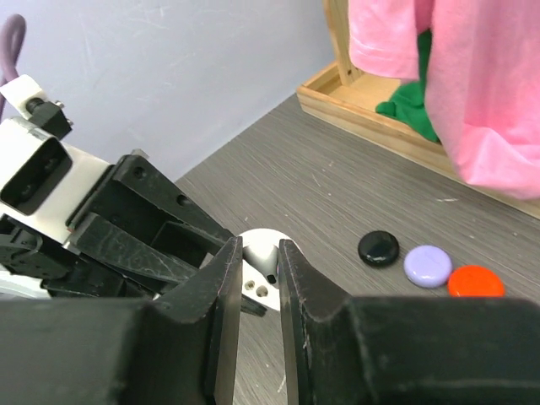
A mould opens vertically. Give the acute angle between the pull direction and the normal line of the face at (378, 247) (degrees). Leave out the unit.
1

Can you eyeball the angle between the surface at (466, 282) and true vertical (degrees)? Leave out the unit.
87

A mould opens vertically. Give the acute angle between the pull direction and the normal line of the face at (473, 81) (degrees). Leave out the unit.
90

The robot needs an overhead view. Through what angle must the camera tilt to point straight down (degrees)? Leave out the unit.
47

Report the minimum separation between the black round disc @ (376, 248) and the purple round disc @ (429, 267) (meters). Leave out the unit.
0.013

